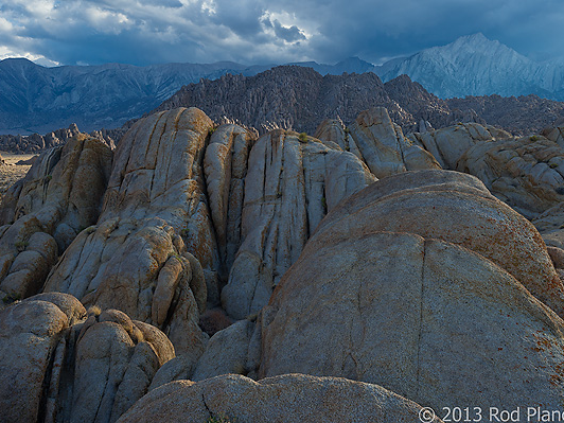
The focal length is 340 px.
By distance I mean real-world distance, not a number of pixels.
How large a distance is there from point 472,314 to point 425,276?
1.29m

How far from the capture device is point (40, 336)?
10092mm

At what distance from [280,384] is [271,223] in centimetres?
1721

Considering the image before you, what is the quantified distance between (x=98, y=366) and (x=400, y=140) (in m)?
33.2

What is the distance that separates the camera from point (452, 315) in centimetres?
724

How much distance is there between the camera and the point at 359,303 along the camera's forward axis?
8143 millimetres

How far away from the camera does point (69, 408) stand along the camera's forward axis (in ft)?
31.6

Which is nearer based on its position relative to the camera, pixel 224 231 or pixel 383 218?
pixel 383 218

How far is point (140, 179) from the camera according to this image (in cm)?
2517

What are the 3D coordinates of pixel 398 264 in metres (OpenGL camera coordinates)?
(2.93, -1.33, -8.53)

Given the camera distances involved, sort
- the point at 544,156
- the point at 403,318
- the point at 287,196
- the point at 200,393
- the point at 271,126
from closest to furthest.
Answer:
the point at 200,393 < the point at 403,318 < the point at 287,196 < the point at 544,156 < the point at 271,126

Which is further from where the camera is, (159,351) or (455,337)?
(159,351)

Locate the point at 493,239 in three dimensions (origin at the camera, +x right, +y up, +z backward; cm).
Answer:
(580, -75, -919)

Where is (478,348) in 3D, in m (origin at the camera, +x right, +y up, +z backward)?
(3.84, -2.67, -6.55)

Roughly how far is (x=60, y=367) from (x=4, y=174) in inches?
2912

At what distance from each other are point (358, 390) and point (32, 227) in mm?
24926

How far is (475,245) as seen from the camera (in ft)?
30.0

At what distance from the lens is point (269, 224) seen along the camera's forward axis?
2296cm

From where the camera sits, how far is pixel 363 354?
699cm

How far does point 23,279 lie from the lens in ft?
63.5

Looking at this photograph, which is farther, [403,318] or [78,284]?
[78,284]

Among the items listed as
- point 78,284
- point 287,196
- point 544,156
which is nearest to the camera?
point 78,284

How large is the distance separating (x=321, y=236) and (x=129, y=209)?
16.6 metres
